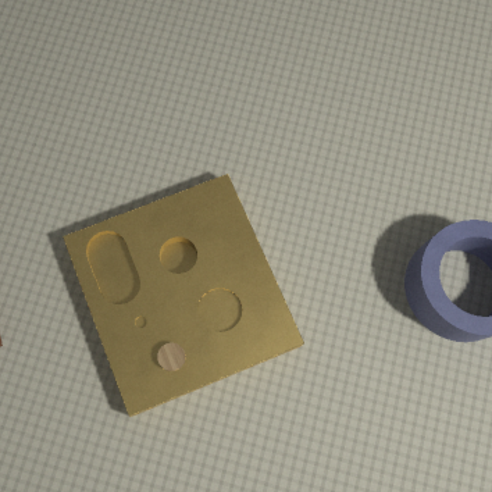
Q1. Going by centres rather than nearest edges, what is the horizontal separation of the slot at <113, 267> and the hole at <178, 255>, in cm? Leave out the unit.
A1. 6.4

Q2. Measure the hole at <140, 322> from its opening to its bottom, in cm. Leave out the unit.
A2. 0.4

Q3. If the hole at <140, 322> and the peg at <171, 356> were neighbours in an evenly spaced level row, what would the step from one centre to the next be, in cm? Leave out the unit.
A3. 4.4

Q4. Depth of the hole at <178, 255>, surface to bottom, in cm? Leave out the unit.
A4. 1.7

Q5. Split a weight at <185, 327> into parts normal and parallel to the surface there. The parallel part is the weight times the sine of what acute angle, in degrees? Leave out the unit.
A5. 0

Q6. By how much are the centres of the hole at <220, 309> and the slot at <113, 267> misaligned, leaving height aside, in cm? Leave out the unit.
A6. 11.1

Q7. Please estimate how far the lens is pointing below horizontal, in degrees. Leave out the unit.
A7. 73

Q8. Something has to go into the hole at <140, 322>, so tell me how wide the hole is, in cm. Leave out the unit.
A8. 1.1

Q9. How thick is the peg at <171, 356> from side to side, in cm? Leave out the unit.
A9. 2.5

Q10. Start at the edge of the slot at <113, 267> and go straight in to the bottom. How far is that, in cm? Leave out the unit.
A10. 0.9

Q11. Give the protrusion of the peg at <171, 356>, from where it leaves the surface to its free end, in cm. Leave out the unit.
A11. 0.8

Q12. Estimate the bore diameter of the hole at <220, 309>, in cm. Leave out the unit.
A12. 4.2

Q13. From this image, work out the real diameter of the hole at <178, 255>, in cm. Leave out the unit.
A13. 3.7

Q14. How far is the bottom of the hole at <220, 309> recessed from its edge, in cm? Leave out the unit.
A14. 0.4

